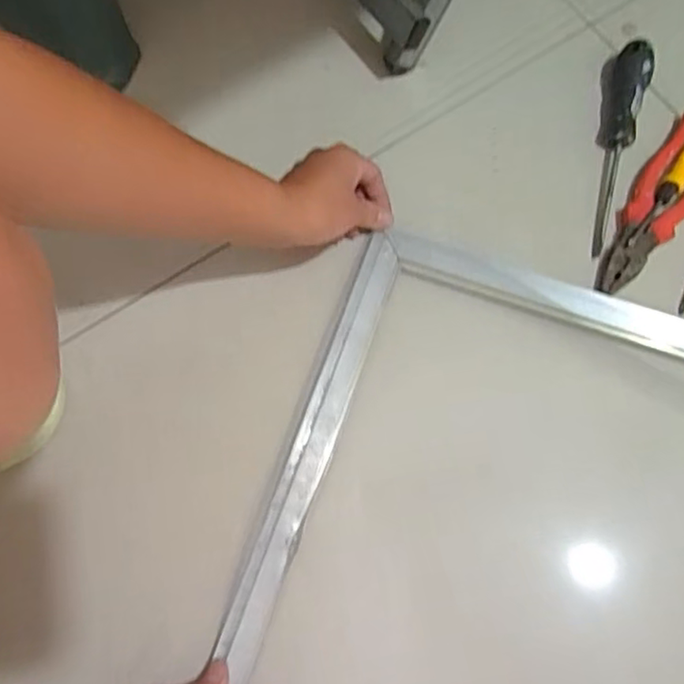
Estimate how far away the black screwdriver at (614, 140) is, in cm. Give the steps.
Opposite edges: (651, 44), (592, 259)
Actual size across the line of sight ~ 19.2 cm
Size in the image = sqrt((651 - 592)**2 + (259 - 44)**2) = 223 px
Focal length ~ 620 px
Depth = focal length * actual size / size in the image = 620 * 19.2 / 223 = 53.4 cm
